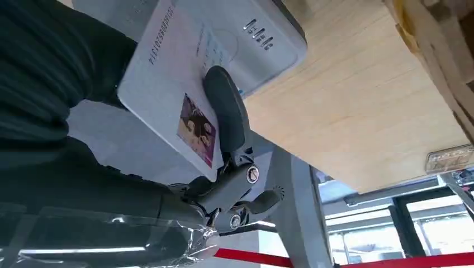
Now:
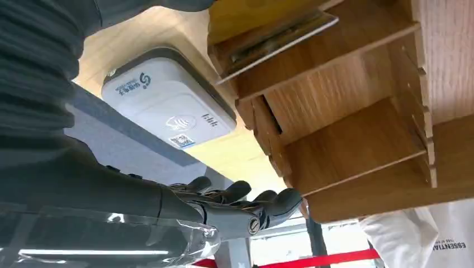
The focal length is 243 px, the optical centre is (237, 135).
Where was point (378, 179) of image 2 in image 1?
out of view
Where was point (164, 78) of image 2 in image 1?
out of view
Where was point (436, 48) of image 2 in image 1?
out of view
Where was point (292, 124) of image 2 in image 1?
out of view
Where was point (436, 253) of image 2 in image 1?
out of view
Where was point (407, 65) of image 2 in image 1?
out of view
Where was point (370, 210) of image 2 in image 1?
out of view
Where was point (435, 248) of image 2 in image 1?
out of view
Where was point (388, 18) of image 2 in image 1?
out of view
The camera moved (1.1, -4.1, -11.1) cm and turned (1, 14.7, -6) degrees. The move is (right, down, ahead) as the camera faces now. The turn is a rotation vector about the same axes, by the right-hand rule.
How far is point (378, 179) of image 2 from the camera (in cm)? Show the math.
In image 1: out of view, so can't triangulate
Depth ≈ 20.4 cm
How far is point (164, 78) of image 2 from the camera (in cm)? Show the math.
In image 1: out of view, so can't triangulate
Depth ≈ 20.3 cm
